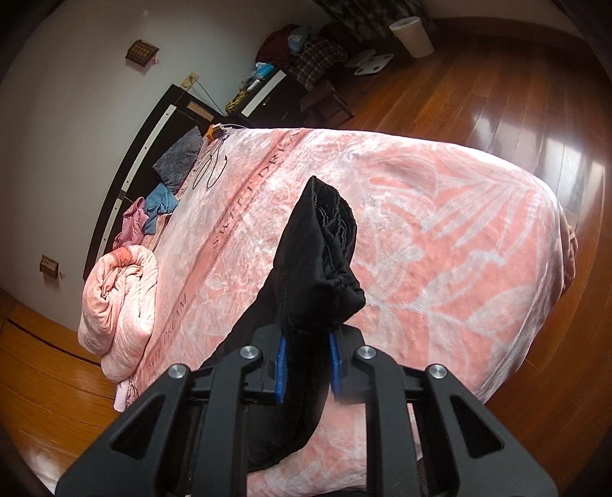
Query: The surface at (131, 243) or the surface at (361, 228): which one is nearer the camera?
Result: It looks like the surface at (361, 228) is nearer.
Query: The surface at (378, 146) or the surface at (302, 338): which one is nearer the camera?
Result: It looks like the surface at (302, 338) is nearer.
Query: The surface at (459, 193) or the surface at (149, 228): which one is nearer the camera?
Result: It looks like the surface at (459, 193) is nearer.
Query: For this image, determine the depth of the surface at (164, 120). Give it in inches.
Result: Maybe 54.8 inches.
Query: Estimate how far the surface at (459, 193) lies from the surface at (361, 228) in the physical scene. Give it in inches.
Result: Close to 5.0 inches.
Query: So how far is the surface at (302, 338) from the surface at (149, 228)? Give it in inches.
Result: Just about 66.6 inches.
